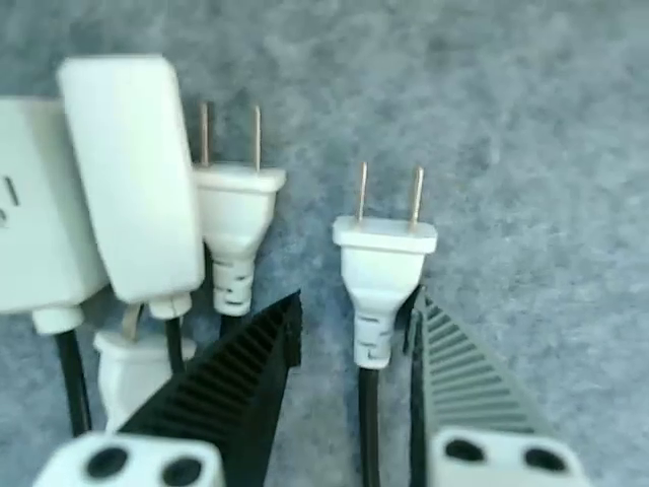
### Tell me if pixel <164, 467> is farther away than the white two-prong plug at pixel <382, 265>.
No.

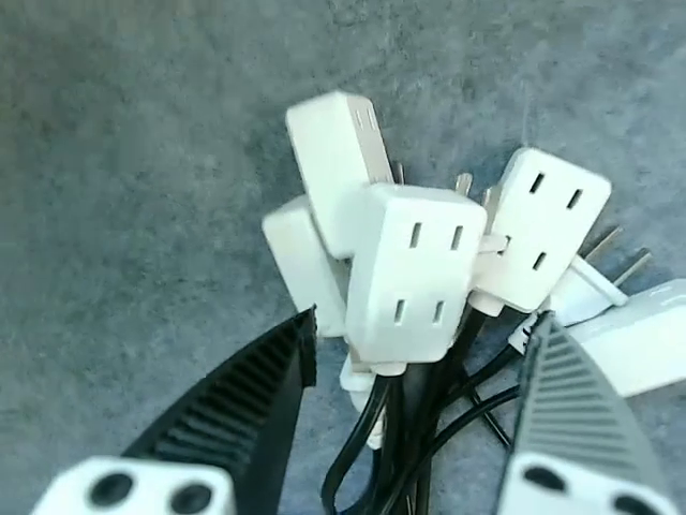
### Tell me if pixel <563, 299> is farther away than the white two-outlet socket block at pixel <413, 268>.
Yes.

